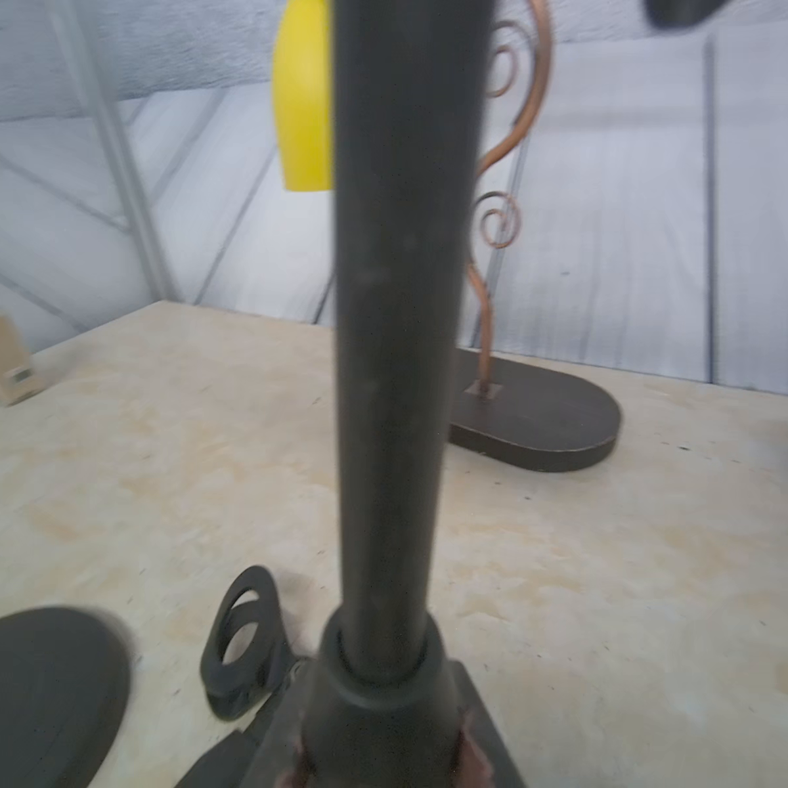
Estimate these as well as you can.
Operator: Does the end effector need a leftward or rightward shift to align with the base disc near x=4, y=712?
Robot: left
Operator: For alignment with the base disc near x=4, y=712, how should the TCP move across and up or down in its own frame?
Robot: 164 millimetres left / 100 millimetres down
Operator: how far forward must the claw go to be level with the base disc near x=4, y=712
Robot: 52 millimetres
